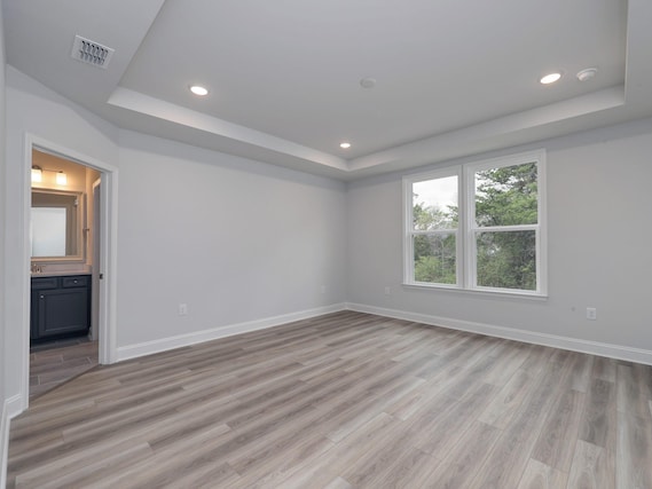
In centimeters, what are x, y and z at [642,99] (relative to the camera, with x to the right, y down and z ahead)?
(288, -132, 269)

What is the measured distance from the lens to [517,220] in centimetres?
397

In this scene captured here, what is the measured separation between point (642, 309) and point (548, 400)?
70.4 inches

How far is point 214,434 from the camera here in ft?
6.73

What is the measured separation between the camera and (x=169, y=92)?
10.1ft

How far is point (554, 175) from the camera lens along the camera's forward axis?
3661 millimetres

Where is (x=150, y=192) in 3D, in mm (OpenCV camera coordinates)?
(-2017, -596, 3669)

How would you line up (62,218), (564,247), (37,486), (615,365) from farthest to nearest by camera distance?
(62,218), (564,247), (615,365), (37,486)

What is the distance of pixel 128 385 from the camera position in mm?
2801

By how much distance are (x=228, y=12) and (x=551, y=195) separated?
3.88 m

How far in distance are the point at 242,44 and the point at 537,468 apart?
3.36m

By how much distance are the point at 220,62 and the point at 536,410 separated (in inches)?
145

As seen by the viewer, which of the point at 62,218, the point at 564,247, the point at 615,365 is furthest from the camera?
the point at 62,218

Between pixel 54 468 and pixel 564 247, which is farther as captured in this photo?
pixel 564 247

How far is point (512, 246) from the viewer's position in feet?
13.2

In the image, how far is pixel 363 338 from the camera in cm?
411

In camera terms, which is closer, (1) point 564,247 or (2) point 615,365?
(2) point 615,365

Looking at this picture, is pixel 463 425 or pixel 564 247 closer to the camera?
pixel 463 425

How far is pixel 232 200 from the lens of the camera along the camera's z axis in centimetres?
440

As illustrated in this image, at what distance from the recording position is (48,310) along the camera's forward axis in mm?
4098

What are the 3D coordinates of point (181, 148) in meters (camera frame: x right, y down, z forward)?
(-1.79, -1.20, 3.94)

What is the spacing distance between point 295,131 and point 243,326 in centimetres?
278

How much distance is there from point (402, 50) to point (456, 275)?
128 inches
